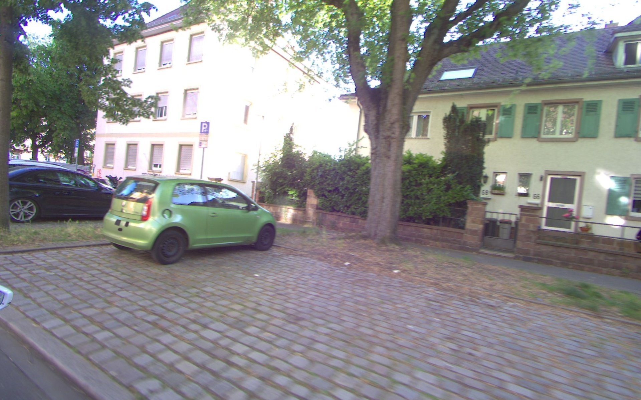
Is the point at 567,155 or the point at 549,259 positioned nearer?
the point at 549,259

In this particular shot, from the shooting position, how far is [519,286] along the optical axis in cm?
619

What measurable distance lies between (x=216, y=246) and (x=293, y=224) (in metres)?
7.76

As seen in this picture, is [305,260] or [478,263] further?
[478,263]

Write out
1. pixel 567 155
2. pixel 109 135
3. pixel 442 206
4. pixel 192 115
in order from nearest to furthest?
pixel 442 206 → pixel 567 155 → pixel 192 115 → pixel 109 135

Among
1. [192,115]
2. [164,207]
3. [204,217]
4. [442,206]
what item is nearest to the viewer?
[164,207]

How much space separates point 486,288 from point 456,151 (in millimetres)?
6151

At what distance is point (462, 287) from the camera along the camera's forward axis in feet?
19.5

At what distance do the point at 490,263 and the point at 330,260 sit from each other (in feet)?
15.5

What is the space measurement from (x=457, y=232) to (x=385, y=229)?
147 inches

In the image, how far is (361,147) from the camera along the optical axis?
17.3 m

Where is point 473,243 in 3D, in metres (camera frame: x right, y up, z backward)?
(4.92, -1.08, -10.67)

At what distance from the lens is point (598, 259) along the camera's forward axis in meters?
9.04

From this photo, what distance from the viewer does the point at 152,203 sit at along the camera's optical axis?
5374mm

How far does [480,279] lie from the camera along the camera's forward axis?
6478 mm

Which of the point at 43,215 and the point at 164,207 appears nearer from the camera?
the point at 164,207

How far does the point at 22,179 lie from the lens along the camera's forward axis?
8.10 metres

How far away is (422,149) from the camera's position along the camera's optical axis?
616 inches

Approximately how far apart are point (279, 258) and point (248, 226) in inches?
37.7

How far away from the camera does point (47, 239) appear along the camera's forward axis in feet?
20.9

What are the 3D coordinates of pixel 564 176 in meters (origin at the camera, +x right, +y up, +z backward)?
(9.52, 1.23, -12.92)

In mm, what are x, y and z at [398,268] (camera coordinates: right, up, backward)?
(1606, -1192, -6873)

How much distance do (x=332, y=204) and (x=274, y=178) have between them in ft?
9.87
